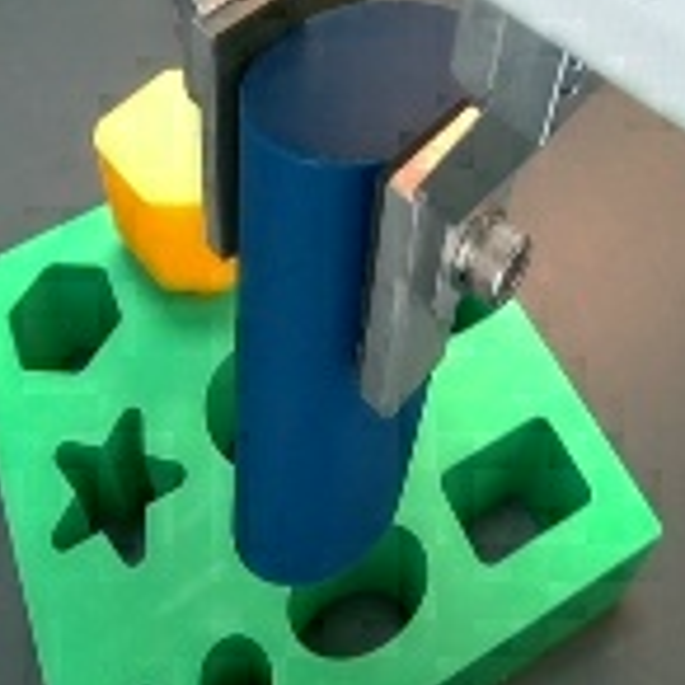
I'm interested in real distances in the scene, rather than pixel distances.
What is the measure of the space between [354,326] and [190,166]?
185 mm

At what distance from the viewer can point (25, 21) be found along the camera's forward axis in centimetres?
52.1

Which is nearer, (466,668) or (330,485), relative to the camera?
(330,485)

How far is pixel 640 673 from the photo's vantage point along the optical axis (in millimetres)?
314

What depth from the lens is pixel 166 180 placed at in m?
0.30

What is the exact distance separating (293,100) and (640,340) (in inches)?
12.48

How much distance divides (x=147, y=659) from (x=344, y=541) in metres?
0.12

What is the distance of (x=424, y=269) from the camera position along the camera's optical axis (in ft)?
0.38

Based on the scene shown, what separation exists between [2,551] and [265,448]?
228mm

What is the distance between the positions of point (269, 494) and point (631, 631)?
8.67 inches

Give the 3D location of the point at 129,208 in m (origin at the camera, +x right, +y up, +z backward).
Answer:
(-0.091, 0.043, -0.310)

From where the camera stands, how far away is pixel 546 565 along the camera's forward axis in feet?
0.92

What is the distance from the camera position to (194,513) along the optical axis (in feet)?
0.94

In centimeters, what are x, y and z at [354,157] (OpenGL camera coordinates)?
(0.2, 2.2, -11.9)

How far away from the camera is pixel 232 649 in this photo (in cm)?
26.9

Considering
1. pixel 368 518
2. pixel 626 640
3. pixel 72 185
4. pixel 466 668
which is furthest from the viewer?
pixel 72 185

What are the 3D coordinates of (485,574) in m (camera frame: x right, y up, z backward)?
(0.054, -0.066, -0.279)

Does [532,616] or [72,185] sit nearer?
[532,616]

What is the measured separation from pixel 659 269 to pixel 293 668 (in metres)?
0.28

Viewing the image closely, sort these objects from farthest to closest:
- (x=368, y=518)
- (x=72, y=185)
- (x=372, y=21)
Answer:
(x=72, y=185) > (x=368, y=518) > (x=372, y=21)

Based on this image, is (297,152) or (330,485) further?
(330,485)

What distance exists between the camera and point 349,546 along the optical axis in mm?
176

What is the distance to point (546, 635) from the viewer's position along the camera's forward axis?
29.2cm
